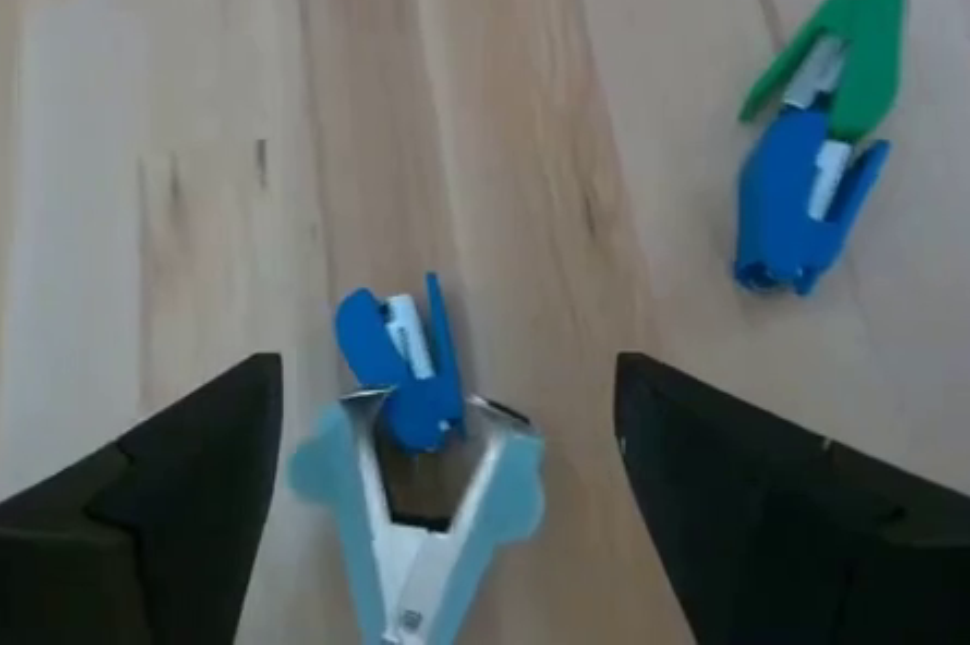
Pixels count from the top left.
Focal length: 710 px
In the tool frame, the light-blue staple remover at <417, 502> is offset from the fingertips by 0 inches to the left, 2 inches down and 1 inch forward.
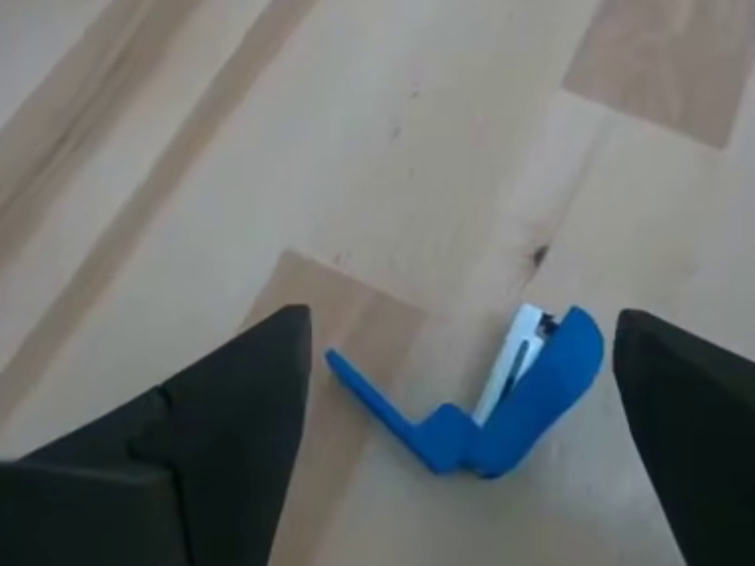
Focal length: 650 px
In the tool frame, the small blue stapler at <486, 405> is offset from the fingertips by 0 inches to the right, 1 inch down and 1 inch forward.
